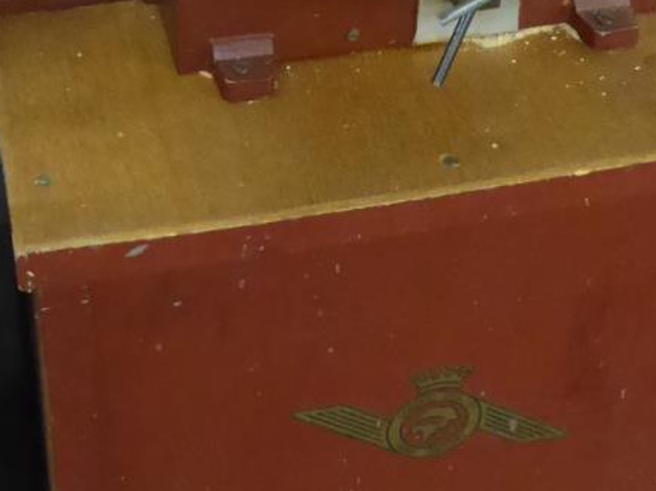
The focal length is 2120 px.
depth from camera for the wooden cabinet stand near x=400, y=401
Roughly 1.42 meters.
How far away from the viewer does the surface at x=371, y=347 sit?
That's 1.39 meters.
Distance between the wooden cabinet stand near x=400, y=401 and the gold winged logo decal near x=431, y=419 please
About 0.03 meters, straight-line.
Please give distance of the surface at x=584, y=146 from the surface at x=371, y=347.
approx 0.19 meters
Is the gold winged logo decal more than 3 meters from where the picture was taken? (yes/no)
no
